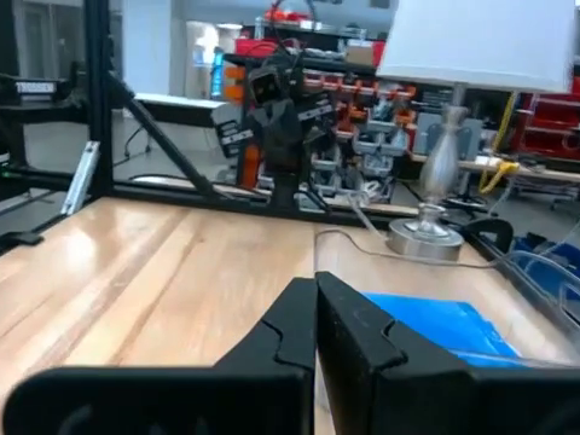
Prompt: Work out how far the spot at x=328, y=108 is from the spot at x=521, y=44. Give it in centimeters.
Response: About 26.2 centimeters apart.

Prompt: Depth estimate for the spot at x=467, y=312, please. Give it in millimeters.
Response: About 430 millimeters.

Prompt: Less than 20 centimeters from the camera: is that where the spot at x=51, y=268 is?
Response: Nope.

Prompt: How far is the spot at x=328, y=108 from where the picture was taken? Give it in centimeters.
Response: The depth is 58.9 centimeters.

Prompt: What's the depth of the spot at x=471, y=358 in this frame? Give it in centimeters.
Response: 36.4 centimeters.

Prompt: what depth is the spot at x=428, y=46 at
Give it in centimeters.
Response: Looks like 54.8 centimeters.

